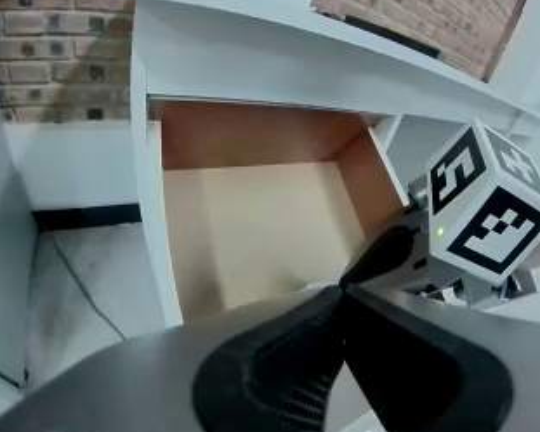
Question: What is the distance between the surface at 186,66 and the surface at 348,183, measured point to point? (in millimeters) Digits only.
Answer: 301

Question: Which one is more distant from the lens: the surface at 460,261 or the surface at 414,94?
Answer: surface at 414,94

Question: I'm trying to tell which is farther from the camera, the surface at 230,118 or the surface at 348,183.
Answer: surface at 348,183

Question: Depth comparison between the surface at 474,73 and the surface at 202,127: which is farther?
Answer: surface at 474,73

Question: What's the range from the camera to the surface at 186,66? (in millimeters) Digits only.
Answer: 190

